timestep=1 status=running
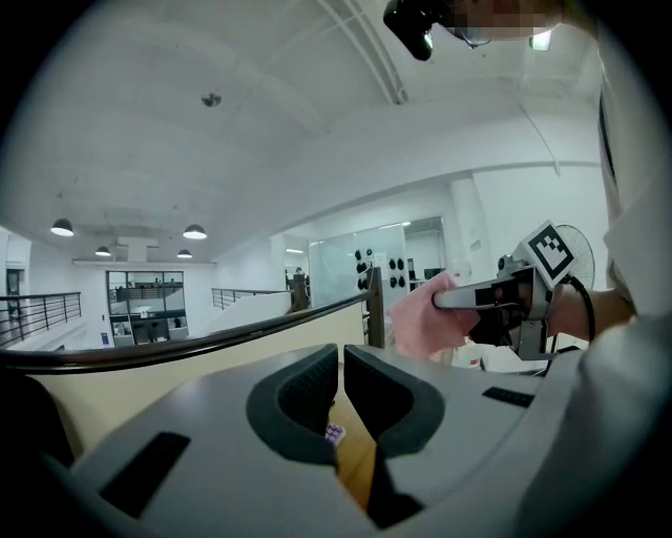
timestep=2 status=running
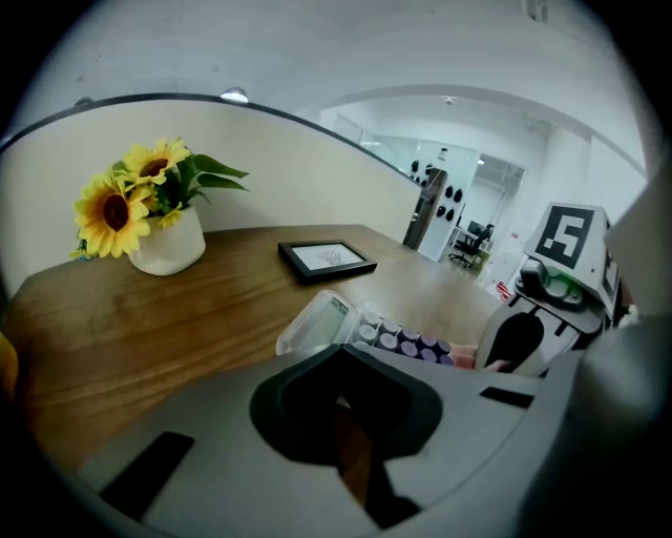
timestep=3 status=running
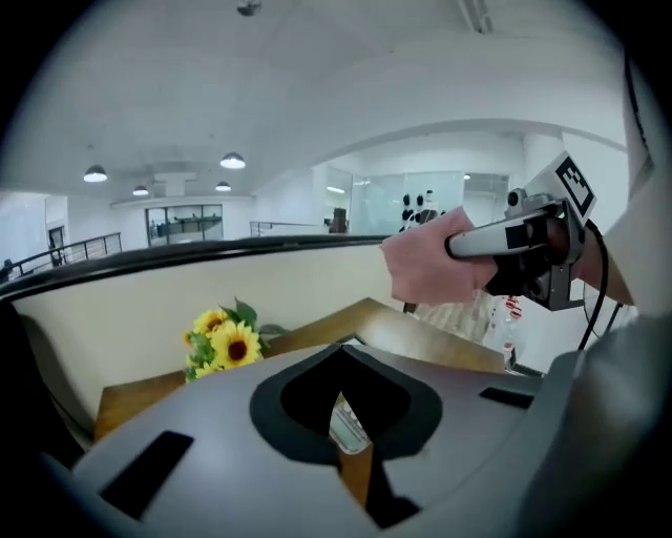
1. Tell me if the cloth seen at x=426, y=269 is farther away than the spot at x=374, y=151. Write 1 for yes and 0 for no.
0
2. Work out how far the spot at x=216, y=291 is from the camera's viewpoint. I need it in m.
0.32
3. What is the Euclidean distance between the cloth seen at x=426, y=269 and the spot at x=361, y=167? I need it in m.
4.50
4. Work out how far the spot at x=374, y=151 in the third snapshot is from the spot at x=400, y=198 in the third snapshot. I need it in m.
1.41
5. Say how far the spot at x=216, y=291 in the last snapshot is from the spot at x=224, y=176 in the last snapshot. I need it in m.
5.99
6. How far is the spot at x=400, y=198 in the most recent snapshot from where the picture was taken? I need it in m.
3.48
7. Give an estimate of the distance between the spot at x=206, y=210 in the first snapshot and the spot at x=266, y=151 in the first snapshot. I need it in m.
2.47
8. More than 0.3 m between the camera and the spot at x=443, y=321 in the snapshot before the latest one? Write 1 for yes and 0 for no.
0
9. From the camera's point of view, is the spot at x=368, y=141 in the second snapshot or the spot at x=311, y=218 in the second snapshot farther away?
spot at x=368, y=141 in the second snapshot
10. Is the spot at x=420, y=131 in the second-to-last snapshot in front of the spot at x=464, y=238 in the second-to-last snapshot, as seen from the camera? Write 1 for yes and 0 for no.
1
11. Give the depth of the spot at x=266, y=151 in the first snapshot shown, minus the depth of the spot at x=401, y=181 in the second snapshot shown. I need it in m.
1.69
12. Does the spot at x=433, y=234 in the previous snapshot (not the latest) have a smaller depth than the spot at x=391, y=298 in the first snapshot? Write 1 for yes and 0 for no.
1
